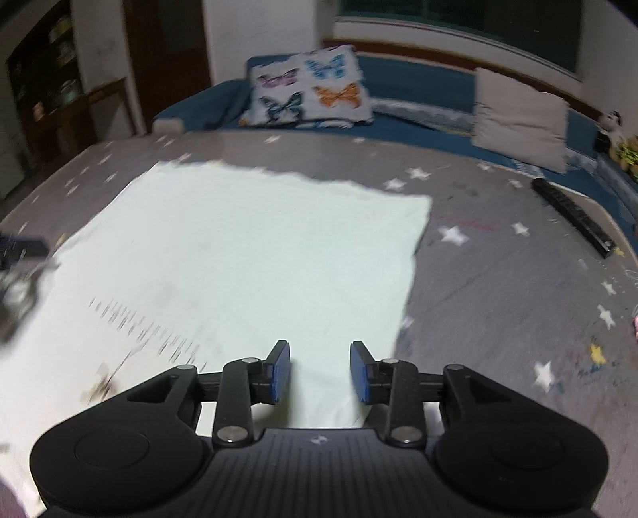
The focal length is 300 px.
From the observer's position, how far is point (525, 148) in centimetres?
118.9

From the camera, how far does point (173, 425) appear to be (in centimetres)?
5.4

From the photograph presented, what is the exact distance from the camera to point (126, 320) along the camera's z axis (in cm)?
20.4

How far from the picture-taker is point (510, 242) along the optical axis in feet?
0.858

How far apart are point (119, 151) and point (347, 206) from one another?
0.539 metres

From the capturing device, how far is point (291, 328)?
0.198 metres

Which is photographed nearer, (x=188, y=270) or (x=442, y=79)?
(x=188, y=270)

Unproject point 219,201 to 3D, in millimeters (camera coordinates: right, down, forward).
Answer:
(-110, -83, 310)

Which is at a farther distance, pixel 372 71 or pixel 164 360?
pixel 372 71

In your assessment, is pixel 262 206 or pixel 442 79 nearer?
pixel 262 206

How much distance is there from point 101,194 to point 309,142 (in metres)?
0.342

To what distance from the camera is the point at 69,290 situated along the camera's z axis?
226mm

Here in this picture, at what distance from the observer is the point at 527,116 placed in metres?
1.122

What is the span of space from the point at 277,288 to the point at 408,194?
192 mm

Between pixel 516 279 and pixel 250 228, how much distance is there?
0.254 meters

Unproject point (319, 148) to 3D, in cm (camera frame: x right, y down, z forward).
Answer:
(0.1, -18.6, 40.7)

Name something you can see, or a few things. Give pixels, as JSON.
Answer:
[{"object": "black remote", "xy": [574, 215]}]

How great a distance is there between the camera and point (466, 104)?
1.337m
